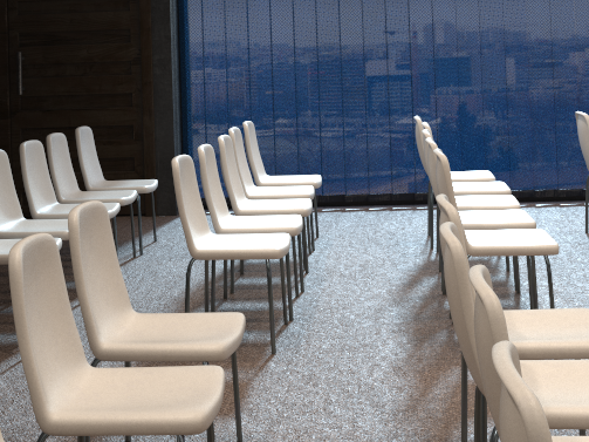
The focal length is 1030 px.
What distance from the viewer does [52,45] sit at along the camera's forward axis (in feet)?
29.6

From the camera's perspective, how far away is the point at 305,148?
30.0 feet

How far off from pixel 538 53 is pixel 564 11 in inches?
17.2

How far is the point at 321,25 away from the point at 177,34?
1317 mm

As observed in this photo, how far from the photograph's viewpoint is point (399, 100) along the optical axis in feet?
29.6

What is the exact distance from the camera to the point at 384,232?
313 inches

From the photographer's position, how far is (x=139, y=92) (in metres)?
8.99

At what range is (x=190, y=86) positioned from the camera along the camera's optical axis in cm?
915

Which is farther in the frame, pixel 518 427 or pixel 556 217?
pixel 556 217

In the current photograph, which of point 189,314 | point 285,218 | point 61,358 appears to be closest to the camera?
point 61,358

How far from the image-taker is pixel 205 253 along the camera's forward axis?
16.3 ft

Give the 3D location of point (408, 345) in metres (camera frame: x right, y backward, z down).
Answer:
(0.53, -5.03, 0.57)

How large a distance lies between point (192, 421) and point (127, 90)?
6551 millimetres

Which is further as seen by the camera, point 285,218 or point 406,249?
point 406,249

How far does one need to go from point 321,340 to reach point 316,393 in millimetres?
763

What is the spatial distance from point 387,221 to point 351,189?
0.80 metres

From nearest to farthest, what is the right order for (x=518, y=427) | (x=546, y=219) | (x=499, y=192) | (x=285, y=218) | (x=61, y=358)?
(x=518, y=427)
(x=61, y=358)
(x=285, y=218)
(x=499, y=192)
(x=546, y=219)

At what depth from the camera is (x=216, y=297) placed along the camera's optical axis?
6114 mm

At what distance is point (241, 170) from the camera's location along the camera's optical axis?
7.04 meters

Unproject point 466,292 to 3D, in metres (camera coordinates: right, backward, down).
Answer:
(0.44, -2.72, 0.18)

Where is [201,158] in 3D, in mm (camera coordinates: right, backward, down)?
(-494, -5523, -329)

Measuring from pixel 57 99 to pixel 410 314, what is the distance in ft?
15.4

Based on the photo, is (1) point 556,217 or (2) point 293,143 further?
(2) point 293,143
